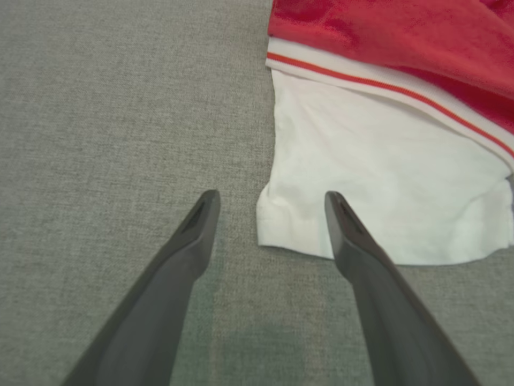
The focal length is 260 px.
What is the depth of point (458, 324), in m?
0.111
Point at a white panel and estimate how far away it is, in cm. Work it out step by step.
Location: (382, 177)
Opposite edges: (273, 160), (511, 187)
Apparent size = √((511 − 273)² + (187 − 160)²) = 240 px
True size ≈ 12.3 cm
Distance = focal length × true size ÷ apparent size = 260 × 12.3 ÷ 240 = 13.3 cm
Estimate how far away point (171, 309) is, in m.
0.067
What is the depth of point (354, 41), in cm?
14.2
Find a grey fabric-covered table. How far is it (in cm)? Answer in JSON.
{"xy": [55, 161], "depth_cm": 12.2}
